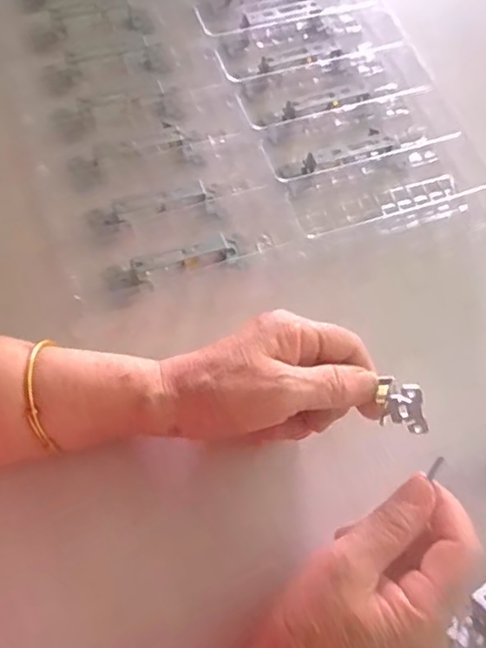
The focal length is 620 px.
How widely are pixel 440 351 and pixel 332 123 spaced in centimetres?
21.1

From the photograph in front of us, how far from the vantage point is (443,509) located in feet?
1.084

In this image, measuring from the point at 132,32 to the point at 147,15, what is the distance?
31 millimetres

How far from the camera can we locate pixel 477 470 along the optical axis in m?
0.417

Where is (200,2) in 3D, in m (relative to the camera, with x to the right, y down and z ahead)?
(-0.039, -0.295, 0.564)

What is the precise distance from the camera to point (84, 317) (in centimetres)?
44.6

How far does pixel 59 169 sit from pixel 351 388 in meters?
0.299

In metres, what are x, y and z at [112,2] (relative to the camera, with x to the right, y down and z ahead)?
(-0.118, -0.290, 0.554)

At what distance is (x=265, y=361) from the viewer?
34.1cm

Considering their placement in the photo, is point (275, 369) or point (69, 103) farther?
point (69, 103)

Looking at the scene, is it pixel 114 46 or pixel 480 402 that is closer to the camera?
pixel 480 402

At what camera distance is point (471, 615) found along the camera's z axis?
37.4 centimetres

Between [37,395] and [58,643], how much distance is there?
0.149 m

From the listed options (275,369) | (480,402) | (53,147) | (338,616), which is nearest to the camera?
(338,616)

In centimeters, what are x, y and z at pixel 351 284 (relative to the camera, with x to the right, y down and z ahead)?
(8.1, -3.0, 46.4)

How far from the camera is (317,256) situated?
0.466 meters

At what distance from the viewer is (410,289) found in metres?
0.469

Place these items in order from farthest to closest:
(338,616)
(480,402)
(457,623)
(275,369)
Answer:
(480,402) > (457,623) > (275,369) > (338,616)

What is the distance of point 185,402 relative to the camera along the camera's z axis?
1.132 feet

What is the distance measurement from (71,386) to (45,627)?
147 millimetres

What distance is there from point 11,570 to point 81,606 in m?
0.048

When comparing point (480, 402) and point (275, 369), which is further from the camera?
point (480, 402)

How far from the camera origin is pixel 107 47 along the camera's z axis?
21.02 inches
